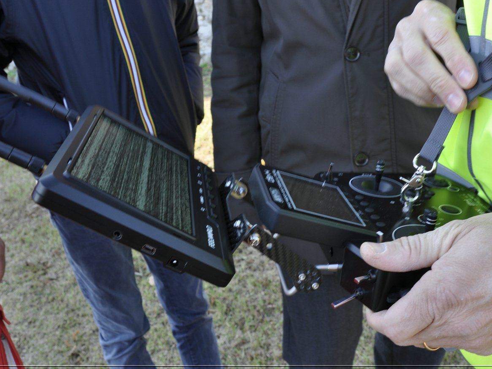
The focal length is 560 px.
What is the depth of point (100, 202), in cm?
41.0
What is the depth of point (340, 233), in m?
0.462
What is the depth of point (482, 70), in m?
0.479
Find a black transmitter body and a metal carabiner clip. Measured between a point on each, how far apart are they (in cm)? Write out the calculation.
Black transmitter body: pixel (359, 218), depth ≈ 47.9 cm
Metal carabiner clip: pixel (415, 181), depth ≈ 49.9 cm
Gap across the image ≈ 5.9 cm
Depth gap = 49.9 − 47.9 = 2.0 cm
Distance = √(gap across the image² + depth gap²) = √(5.9² + 2.0²) = 6.2 cm
